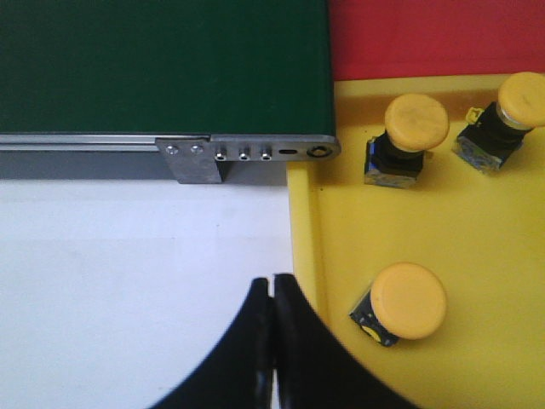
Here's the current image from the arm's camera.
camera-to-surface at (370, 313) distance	0.245 meters
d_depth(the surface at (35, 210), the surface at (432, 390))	0.048 meters
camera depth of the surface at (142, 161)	0.329 meters
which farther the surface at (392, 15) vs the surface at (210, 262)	the surface at (392, 15)
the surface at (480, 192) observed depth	0.313 meters
